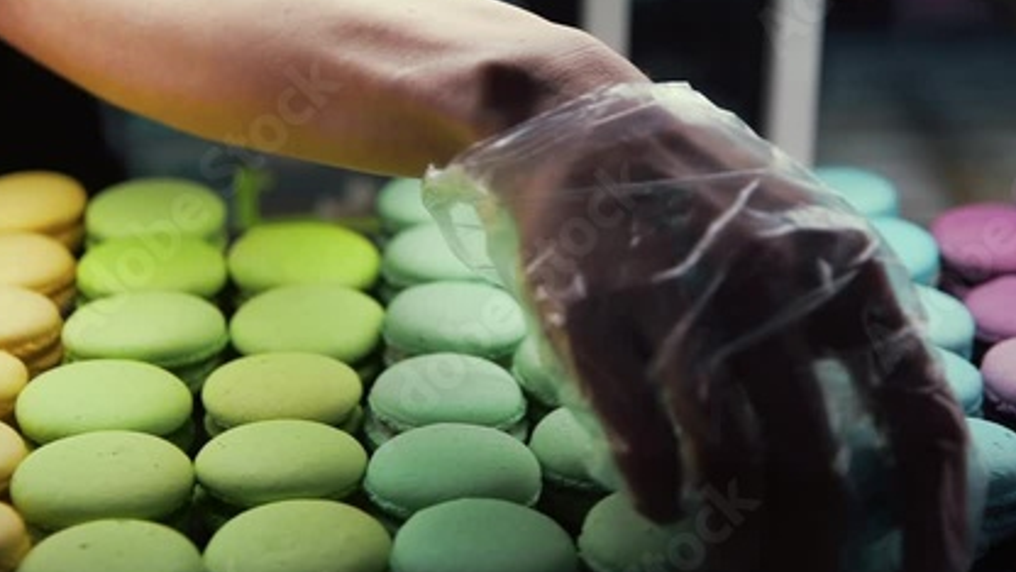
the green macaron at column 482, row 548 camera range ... 0.649 m
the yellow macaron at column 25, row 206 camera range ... 0.825 m
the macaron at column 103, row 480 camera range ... 0.678 m
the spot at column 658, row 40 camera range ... 0.971 m
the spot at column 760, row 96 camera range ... 0.953 m
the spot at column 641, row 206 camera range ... 0.609 m
